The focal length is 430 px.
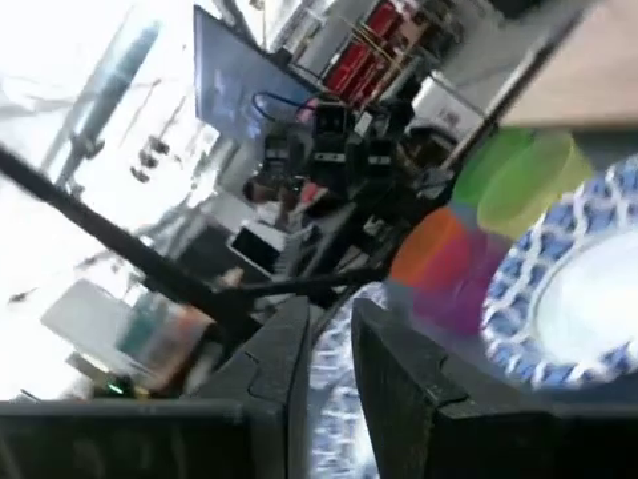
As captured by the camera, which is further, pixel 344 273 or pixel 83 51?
pixel 83 51

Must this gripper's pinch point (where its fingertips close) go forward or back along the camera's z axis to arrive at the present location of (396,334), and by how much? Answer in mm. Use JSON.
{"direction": "back", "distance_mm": 27}

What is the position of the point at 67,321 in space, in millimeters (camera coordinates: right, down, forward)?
(-2000, 649, 3271)

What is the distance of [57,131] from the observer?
341.8 centimetres

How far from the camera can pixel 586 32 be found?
51.0cm

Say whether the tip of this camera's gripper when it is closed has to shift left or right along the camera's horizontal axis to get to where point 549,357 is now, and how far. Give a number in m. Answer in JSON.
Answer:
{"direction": "right", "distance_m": 0.162}

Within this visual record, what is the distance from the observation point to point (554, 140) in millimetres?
437

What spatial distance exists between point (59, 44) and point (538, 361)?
3.949 m

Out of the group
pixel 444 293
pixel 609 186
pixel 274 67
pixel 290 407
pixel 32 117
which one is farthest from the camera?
pixel 32 117

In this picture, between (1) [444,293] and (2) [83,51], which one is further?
(2) [83,51]

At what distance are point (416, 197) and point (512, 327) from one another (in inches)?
17.13

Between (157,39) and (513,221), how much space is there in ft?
12.577

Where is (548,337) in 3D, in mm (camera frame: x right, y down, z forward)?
(172, 74, 335)

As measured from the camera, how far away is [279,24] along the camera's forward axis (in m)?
3.768

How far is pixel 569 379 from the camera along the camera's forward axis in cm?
26.0

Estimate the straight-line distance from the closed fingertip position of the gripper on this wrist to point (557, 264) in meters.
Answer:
0.309

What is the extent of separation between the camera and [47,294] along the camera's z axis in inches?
143.60

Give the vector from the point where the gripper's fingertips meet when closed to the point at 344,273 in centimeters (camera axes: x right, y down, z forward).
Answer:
(4.2, 4.2, 67.4)

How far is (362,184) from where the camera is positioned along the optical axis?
64.3 centimetres

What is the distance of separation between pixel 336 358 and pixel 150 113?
3525mm

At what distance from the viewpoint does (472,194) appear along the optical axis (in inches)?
23.68

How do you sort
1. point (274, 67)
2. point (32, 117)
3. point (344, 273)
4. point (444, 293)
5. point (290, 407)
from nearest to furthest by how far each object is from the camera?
point (290, 407), point (444, 293), point (344, 273), point (274, 67), point (32, 117)

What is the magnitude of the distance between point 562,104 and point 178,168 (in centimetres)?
357.0

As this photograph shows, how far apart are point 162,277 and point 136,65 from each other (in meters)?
3.414

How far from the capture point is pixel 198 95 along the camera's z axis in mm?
1258

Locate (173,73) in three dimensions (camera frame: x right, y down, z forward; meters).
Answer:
(-1.245, -1.412, 3.596)
